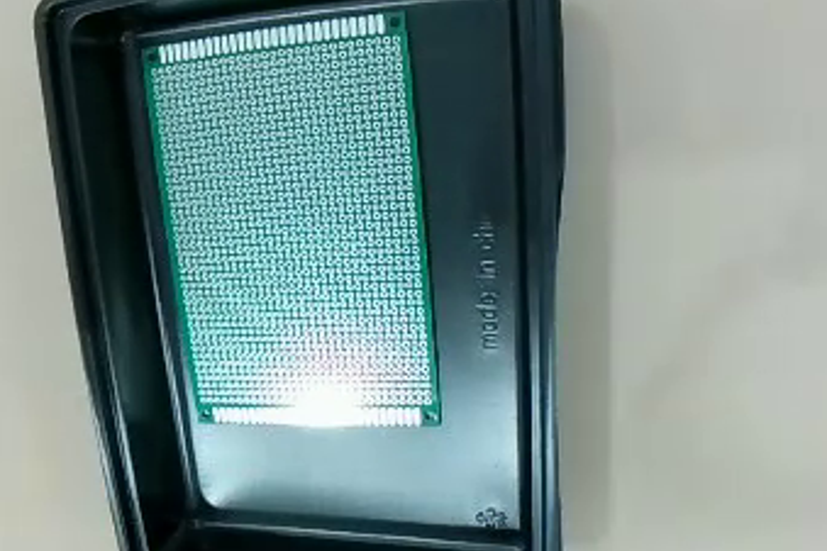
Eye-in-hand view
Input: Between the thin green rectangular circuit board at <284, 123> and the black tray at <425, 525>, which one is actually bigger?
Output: the black tray
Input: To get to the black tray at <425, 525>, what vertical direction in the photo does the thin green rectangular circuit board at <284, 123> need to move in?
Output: down
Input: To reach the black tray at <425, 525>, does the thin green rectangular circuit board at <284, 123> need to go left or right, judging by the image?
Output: right
